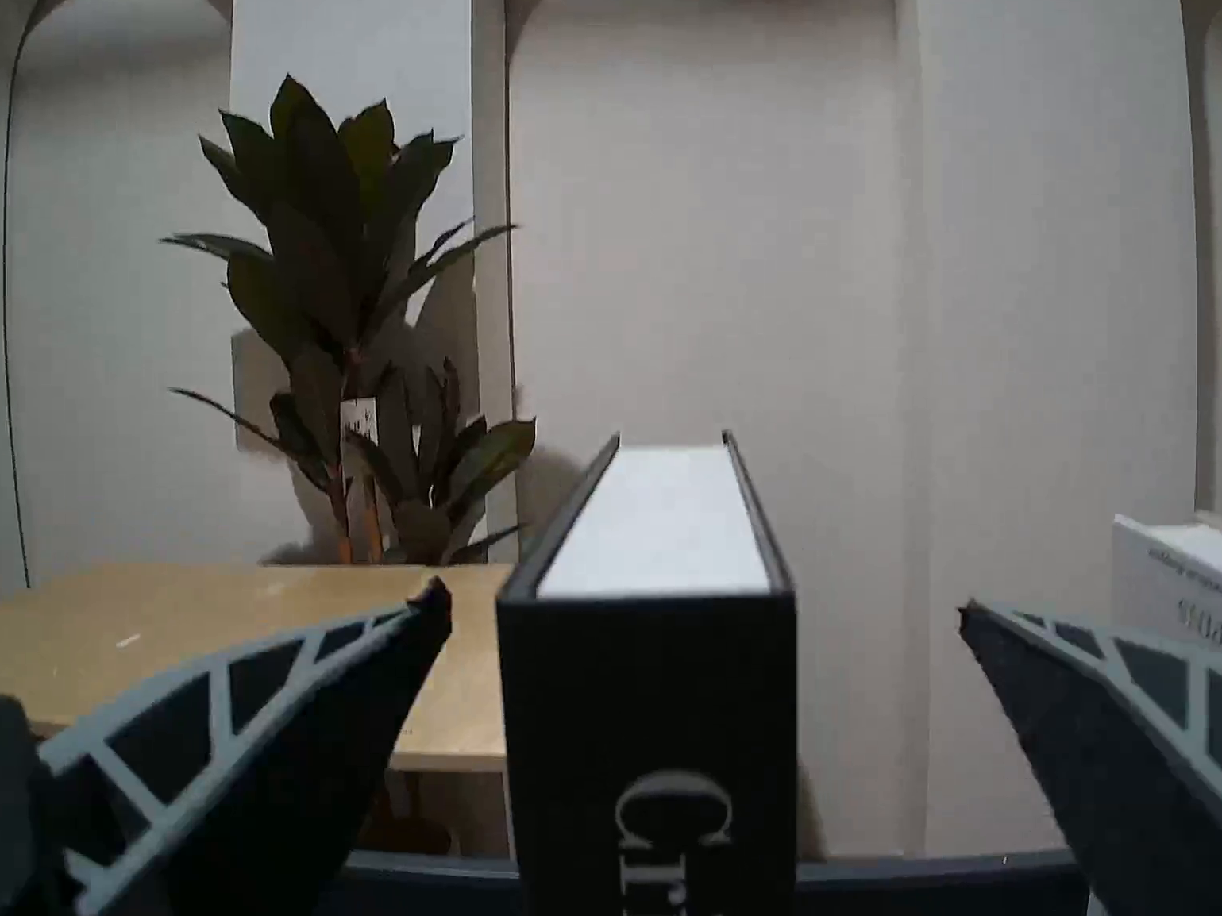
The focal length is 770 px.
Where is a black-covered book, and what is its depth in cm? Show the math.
Pixel: (649, 602)
Opposite edges: (510, 811), (794, 808)
Size in pixels = √((794 − 510)² + (811 − 808)²) = 284 px
Real size ≈ 3.9 cm
Distance from the camera = focal length × real size ÷ size in pixels = 770 × 3.9 ÷ 284 = 10.6 cm
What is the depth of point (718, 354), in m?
1.532
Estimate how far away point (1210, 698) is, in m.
0.082
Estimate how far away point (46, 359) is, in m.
1.580
